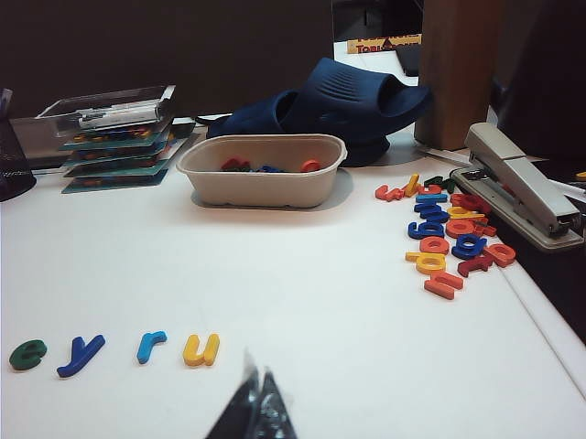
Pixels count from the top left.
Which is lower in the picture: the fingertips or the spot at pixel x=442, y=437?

In the picture, the spot at pixel x=442, y=437 appears lower than the fingertips.

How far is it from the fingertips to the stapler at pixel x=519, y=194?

From the fingertips, the distance to the stapler at pixel x=519, y=194 comes to 35.7 centimeters.

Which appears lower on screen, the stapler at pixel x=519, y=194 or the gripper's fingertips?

The gripper's fingertips are lower in the image.

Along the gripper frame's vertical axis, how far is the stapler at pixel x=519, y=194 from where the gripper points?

The gripper's vertical error to the stapler at pixel x=519, y=194, expressed in its own frame, is 9.8 centimeters down.

